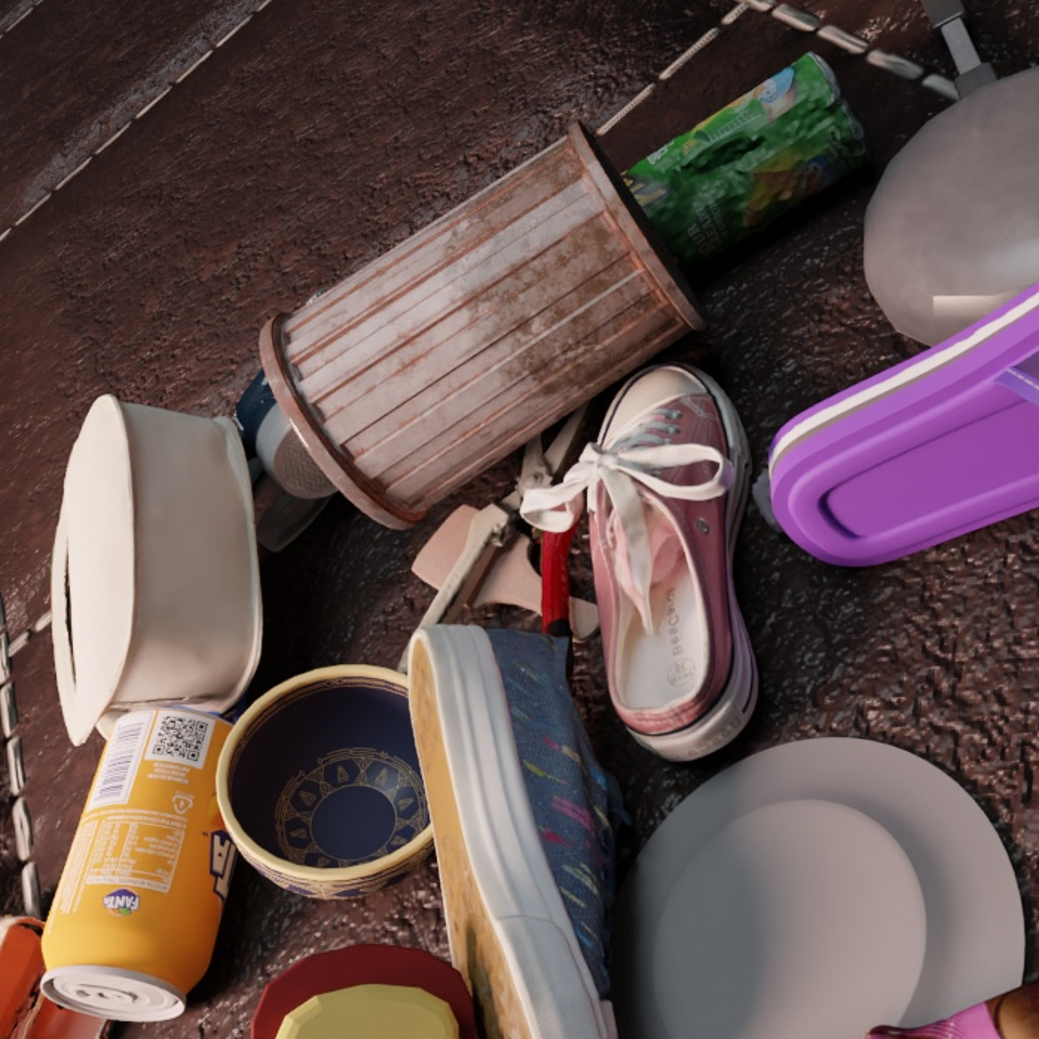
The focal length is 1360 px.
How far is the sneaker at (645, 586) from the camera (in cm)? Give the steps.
Opposite edges: (607, 410), (751, 712)
True size across the view ≈ 15.7 cm
Size in pixels = √((751 - 607)² + (712 - 410)²) = 335 px
Depth = focal length × true size / size in pixels = 1360 × 15.7 / 335 = 63.7 cm
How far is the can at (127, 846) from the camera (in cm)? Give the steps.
Opposite edges: (190, 709), (109, 1020)
True size across the view ≈ 16.3 cm
Size in pixels = √((190 - 109)² + (1020 - 709)²) = 321 px
Depth = focal length × true size / size in pixels = 1360 × 16.3 / 321 = 69.1 cm
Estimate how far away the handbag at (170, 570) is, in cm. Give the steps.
Opposite edges: (112, 395), (137, 708)
True size across the view ≈ 18.5 cm
Size in pixels = √((137 - 112)² + (708 - 395)²) = 314 px
Depth = focal length × true size / size in pixels = 1360 × 18.5 / 314 = 80.1 cm
